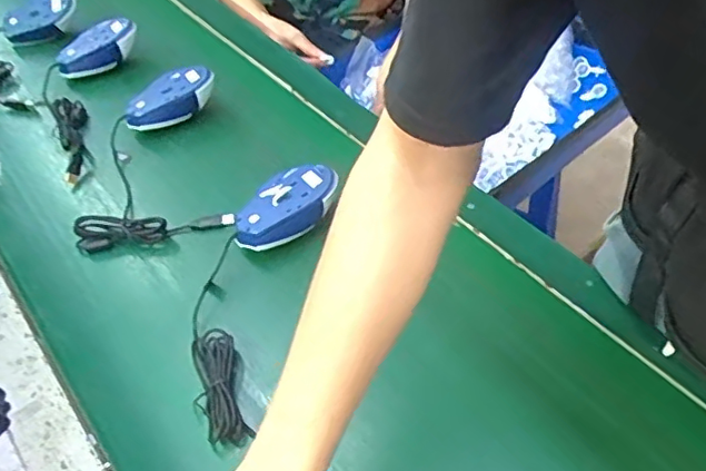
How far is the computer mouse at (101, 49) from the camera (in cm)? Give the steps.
Endpoints: (59, 72), (136, 28)
Actual span ≈ 12.9 cm
Span in pixels = √((136 − 59)² + (72 − 28)²) = 89 px
Focal length ≈ 620 px
Distance = focal length × actual span / span in pixels = 620 × 12.9 / 89 = 89.9 cm
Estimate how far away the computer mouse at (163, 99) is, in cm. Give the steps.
Endpoints: (132, 130), (209, 70)
Actual span ≈ 12.6 cm
Span in pixels = √((209 − 132)² + (130 − 70)²) = 98 px
Distance = focal length × actual span / span in pixels = 620 × 12.6 / 98 = 79.7 cm
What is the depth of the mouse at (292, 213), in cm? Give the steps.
Endpoints: (245, 249), (328, 166)
Actual span ≈ 12.2 cm
Span in pixels = √((328 − 245)² + (249 − 166)²) = 117 px
Distance = focal length × actual span / span in pixels = 620 × 12.2 / 117 = 64.6 cm
